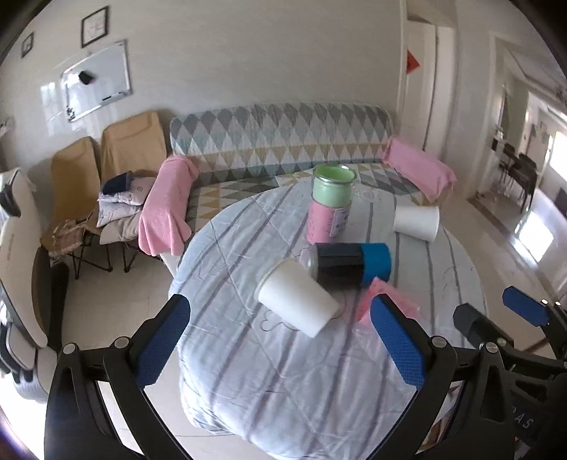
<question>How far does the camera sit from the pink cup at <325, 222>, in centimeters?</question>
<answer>33.0 cm</answer>
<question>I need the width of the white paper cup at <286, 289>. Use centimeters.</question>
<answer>5.8 cm</answer>
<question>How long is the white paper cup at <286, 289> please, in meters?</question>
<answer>0.088 m</answer>
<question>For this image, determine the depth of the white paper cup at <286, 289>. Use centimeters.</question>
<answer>23.8 cm</answer>
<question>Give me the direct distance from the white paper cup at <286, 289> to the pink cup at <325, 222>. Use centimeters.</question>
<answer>13.6 cm</answer>
